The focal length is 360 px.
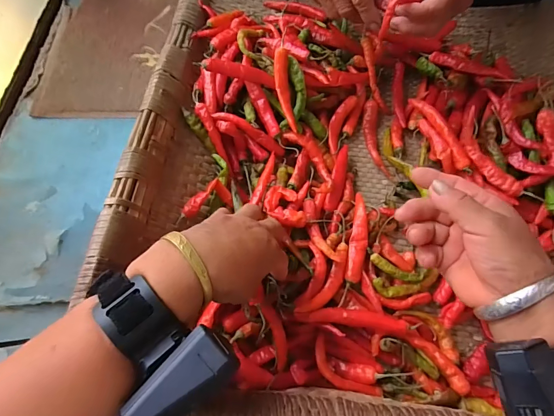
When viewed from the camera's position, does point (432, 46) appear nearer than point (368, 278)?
No

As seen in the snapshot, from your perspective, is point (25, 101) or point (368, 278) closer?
point (368, 278)

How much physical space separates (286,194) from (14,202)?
2.339 ft

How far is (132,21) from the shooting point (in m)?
1.03

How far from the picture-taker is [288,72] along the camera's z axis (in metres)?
0.44

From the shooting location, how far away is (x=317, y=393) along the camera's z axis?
0.32 m

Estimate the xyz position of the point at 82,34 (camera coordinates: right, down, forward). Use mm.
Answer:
(-540, -483, 1004)

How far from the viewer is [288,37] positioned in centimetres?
47.8

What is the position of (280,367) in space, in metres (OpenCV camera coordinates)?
(0.003, 0.153, 0.346)

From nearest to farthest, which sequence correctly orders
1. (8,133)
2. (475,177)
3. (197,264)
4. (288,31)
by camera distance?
(197,264), (475,177), (288,31), (8,133)

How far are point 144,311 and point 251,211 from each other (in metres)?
0.14

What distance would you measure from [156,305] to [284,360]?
171 mm

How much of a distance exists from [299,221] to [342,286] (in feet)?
0.27

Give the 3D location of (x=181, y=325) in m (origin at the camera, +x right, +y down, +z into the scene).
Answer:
(-0.061, 0.076, 0.233)

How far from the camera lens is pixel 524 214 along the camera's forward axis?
0.42 m

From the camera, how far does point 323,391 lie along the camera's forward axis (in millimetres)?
323

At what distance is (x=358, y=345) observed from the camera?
0.37 metres

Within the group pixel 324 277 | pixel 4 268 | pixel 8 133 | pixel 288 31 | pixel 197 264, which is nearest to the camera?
pixel 197 264

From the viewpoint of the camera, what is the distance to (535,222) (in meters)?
0.41

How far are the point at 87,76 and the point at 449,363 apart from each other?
1.02m

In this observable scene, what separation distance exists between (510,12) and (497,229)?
1.527 feet

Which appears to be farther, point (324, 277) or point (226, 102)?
point (226, 102)

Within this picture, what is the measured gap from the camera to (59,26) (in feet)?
3.34
